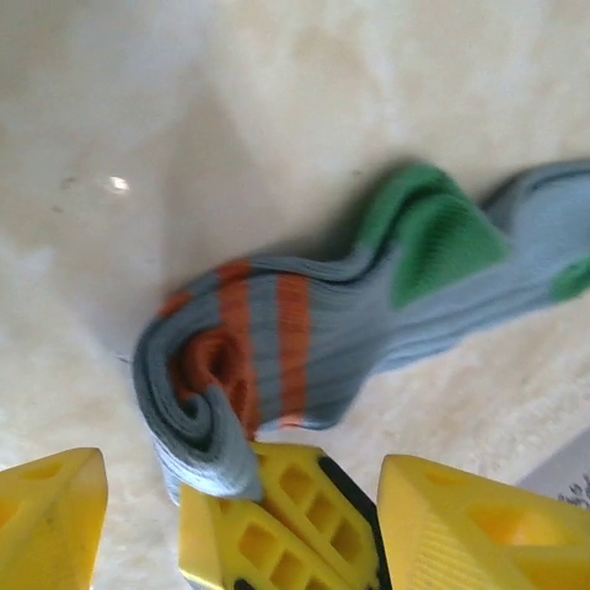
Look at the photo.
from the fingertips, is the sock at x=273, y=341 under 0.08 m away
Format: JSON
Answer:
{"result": true}
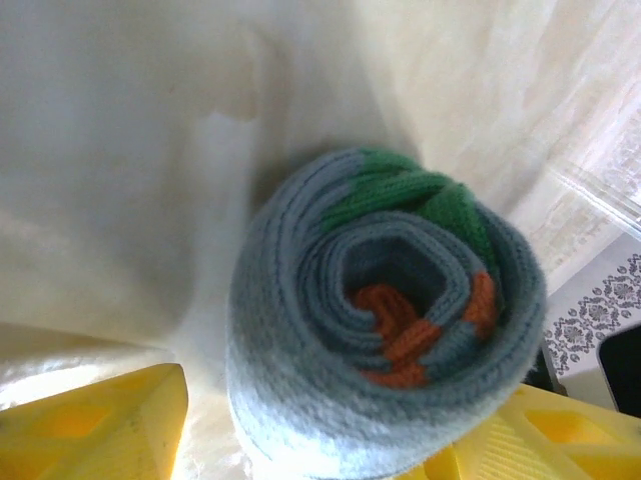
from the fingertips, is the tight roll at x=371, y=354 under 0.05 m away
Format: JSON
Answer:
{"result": true}
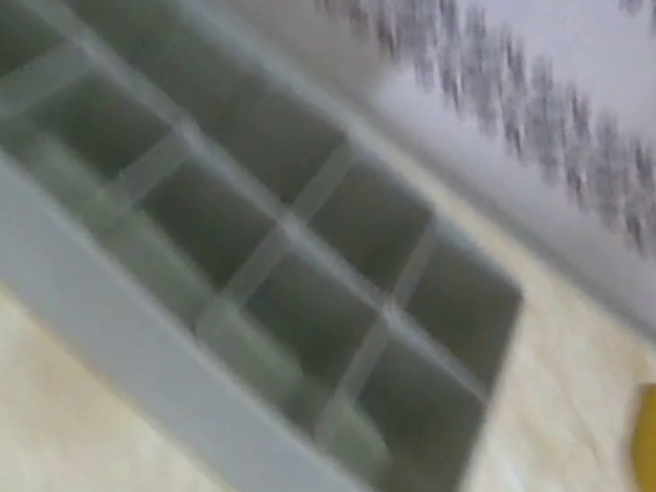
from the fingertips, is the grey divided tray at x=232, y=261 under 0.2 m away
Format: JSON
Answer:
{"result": false}
